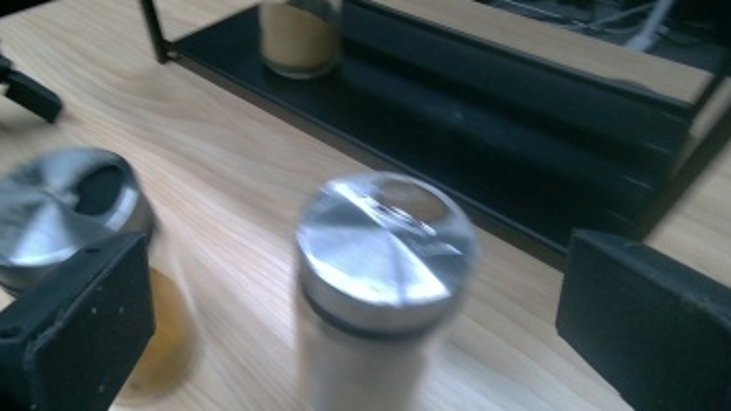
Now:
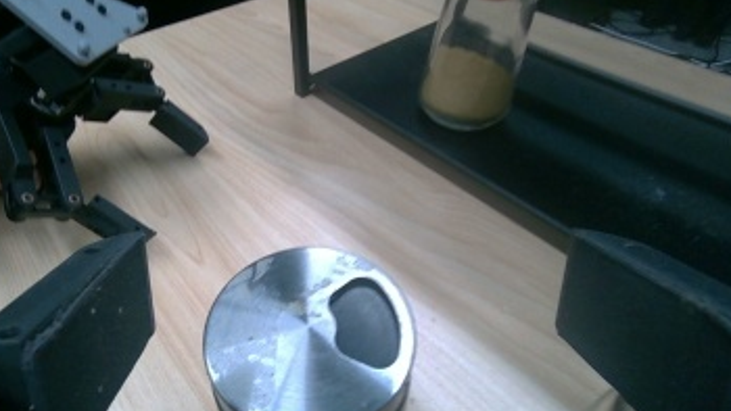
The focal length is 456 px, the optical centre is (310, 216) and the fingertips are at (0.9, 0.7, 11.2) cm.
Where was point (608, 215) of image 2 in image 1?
[414, 137]
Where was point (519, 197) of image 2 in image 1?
[342, 128]
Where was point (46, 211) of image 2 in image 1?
out of view
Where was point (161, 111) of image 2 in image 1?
[12, 81]
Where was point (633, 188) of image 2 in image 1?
[437, 114]
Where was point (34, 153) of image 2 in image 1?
out of view
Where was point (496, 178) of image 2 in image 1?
[324, 115]
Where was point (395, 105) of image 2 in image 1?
[243, 62]
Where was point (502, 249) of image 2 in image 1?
[328, 174]
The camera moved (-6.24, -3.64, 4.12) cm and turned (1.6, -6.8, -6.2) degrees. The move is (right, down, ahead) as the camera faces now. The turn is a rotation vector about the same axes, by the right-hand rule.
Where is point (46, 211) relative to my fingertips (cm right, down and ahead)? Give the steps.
Match in image 1: out of view, so can't triangulate
Depth by eye ≈ 24.9 cm
Right of the camera = (x - centre x) × depth / focal length = (46 - 310) × 24.9 / 456 = -14.4 cm
Down from the camera = (y - centre y) × depth / focal length = (211 - 216) × 24.9 / 456 = -0.3 cm
From the fingertips = (right, down, depth) - fingertips = (-14.4, -0.3, 24.9) - (0.9, 0.7, 11.2) = (-15.3, -1.0, 13.7) cm
Between the fingers? no
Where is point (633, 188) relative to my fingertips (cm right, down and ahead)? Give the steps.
Match in image 1: (437, 114)
Lens distortion: small
With the camera's turn undone = (437, 114) rotated by (-1.6, 6.8, 6.2) degrees = (507, 141)
Shift in x = 507 - 633 = -126 px
Pixels from centre = 507 - 310 = 197 px
Depth = (focal length × move right - pixels from centre × move ahead) / shift = (456 × (-6.24) - 197 × 4.12) / (-126) = (-2845.44 - 811.64) / (-126) = -3657.08 / (-126) = 29.0 cm
Right of the camera ≈ 20.8 cm
Down from the camera ≈ -1.8 cm
From the fingertips = (right, down, depth) - fingertips = (20.8, -1.8, 29.0) - (0.9, 0.7, 11.2) = (19.9, -2.5, 17.8) cm
Between the fingers? no
